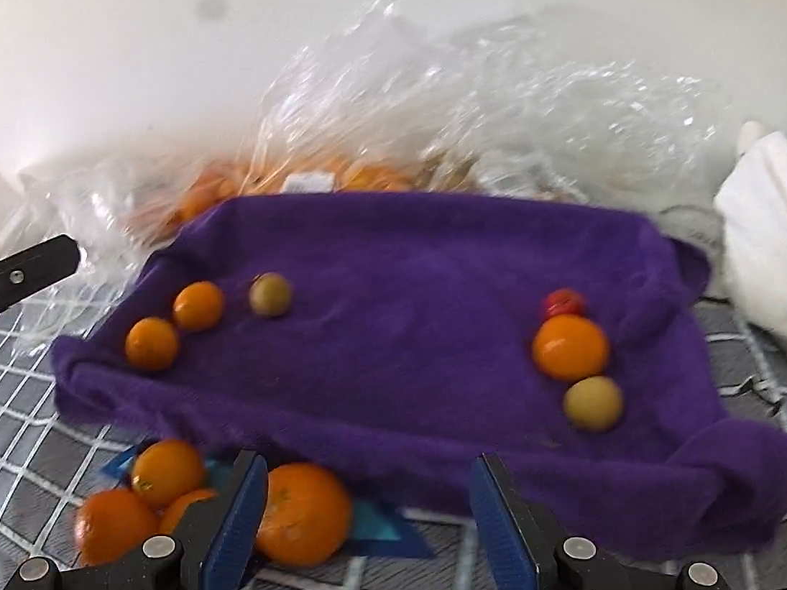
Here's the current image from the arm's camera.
[request] A tool is carried from the small yellow-green fruit located at x=269, y=292 straight over to the pale yellow fruit located at x=594, y=404. Does it head right or left in the picture?
[reply] right
[request] After a horizontal mirror of the image, is the small yellow-green fruit located at x=269, y=292 found to the right or left of the pale yellow fruit located at x=594, y=404?
[reply] right
